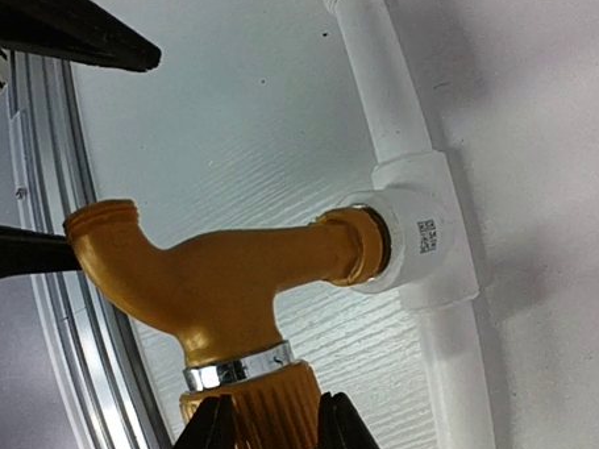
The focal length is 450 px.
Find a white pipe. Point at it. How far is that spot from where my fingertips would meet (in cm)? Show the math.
Where the fingertips would meet: at (284, 409), depth ≈ 9.4 cm
White pipe: at (399, 134), depth ≈ 18.6 cm
Ahead = object depth − fingertip depth = 18.6 − 9.4 = 9.2 cm
Right of the fingertips ≈ 5.0 cm
Down from the fingertips ≈ -7.1 cm
Distance = √(ahead² + right² + down²) = √(9.2² + 5.0² + (-7.1)²) = 12.7 cm
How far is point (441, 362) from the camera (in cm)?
16.9
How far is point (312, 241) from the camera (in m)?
0.14
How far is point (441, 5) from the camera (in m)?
0.21
